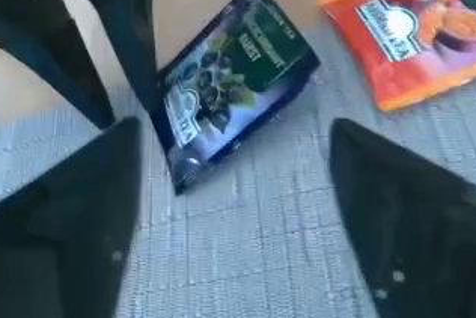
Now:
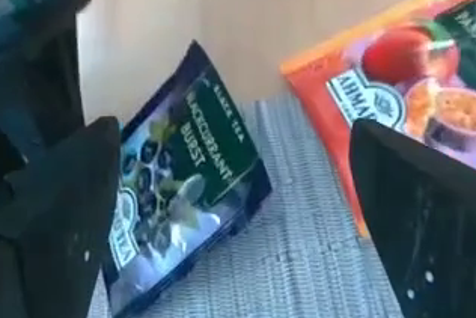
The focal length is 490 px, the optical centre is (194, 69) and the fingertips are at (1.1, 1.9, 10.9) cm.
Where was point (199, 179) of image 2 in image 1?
[253, 74]
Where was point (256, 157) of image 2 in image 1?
[306, 47]
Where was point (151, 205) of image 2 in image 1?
[212, 96]
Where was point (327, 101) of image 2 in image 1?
[356, 21]
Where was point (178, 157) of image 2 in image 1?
[236, 58]
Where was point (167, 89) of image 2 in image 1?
[224, 15]
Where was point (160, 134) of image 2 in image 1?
[219, 46]
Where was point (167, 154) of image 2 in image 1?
[227, 58]
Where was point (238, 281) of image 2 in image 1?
[278, 154]
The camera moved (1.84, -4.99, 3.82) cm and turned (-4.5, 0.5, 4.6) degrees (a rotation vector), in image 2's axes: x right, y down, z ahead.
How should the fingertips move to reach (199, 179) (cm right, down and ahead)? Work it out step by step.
Match in image 1: (253, 74)
Lens distortion: small
Corrected for the turn = (253, 74) rotated by (4.5, -0.5, -4.6) degrees = (247, 31)
Shift in y = 31 - 179 = -148 px
Pixels from centre = 31 - 69 = -38 px
Depth = (focal length * move down - pixels from centre * move ahead) / shift = (490 * (-4.99) - (-38) * 3.82) / (-148) = (-2445.1 - (-145.16)) / (-148) = -2299.94 / (-148) = 15.5 cm
Right of the camera = (x - centre x) * depth / focal length = (199 - 194) * 15.5 / 490 = 0.2 cm
Down from the camera = (y - centre y) * depth / focal length = (179 - 69) * 15.5 / 490 = 3.5 cm
Offset = (right, down, depth) - fingertips = (0.2, 3.5, 15.5) - (1.1, 1.9, 10.9) = (-0.9, 1.6, 4.6) cm
Between the fingers? no
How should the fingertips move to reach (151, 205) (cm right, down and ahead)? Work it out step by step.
Match in image 1: (212, 96)
Lens distortion: small
Corrected for the turn = (212, 96) rotated by (4.5, -0.5, -4.6) degrees = (208, 56)
Shift in y = 56 - 205 = -149 px
Pixels from centre = 56 - 69 = -13 px
Depth = (focal length * move down - pixels from centre * move ahead) / shift = (490 * (-4.99) - (-13) * 3.82) / (-149) = (-2445.1 - (-49.66)) / (-149) = -2395.44 / (-149) = 16.1 cm
Right of the camera = (x - centre x) * depth / focal length = (151 - 194) * 16.1 / 490 = -1.4 cm
Down from the camera = (y - centre y) * depth / focal length = (205 - 69) * 16.1 / 490 = 4.5 cm
Offset = (right, down, depth) - fingertips = (-1.4, 4.5, 16.1) - (1.1, 1.9, 10.9) = (-2.5, 2.6, 5.2) cm
Between the fingers? no
